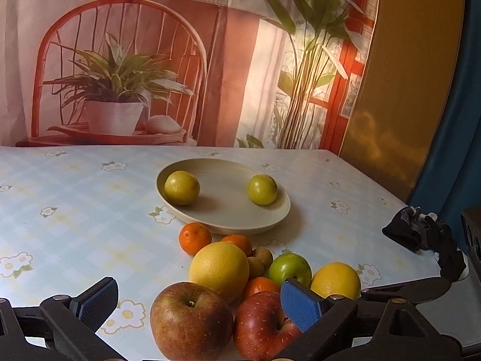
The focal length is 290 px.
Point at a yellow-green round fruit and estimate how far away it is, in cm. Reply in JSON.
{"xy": [181, 188], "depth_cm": 37.1}
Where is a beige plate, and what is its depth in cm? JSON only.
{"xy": [223, 207], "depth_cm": 40.7}
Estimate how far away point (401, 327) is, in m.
0.076
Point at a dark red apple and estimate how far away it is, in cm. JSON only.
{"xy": [192, 320], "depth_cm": 18.7}
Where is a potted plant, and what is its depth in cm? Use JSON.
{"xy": [121, 83], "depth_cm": 59.0}
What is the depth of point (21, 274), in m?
0.255
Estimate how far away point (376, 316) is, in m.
0.084
